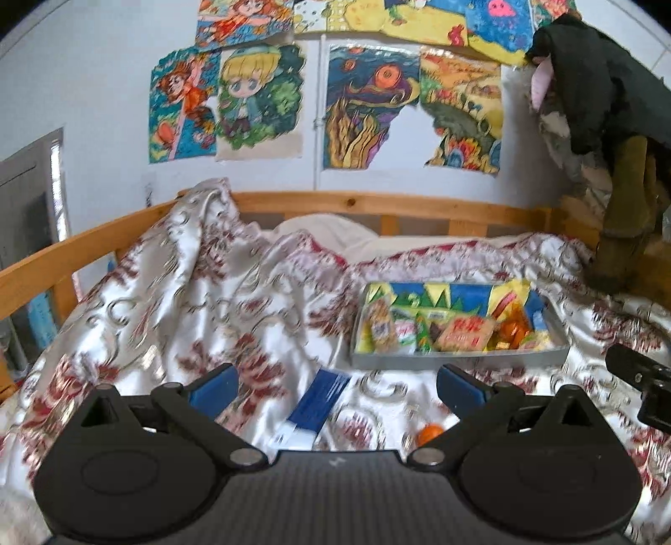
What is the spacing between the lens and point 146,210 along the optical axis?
56.6 cm

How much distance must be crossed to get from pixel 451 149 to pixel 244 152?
59.1 centimetres

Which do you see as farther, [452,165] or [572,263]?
[452,165]

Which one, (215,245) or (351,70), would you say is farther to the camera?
(351,70)

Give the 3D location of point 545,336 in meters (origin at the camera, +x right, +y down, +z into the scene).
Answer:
(0.363, 0.079, 0.454)

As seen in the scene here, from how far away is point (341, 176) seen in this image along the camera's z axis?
32.47 inches

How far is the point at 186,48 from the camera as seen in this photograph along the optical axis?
0.653 m

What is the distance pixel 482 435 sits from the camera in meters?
0.066

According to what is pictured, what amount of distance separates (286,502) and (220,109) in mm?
958

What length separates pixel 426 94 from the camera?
722mm

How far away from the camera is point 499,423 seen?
0.230ft

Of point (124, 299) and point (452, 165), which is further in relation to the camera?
point (452, 165)

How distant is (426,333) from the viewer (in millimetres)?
481

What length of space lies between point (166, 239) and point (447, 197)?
0.694 metres

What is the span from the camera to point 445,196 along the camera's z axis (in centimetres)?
83.6

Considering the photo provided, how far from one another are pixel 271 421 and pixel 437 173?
2.556ft

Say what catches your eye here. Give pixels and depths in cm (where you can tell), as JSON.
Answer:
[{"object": "small orange snack", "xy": [430, 434]}, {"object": "rumpled bedspread", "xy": [189, 302]}, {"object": "wooden bed rail", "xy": [357, 206], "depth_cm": 79.5}, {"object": "shallow grey tray", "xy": [461, 359]}]

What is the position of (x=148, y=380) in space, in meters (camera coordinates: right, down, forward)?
(-0.193, 0.091, 0.265)
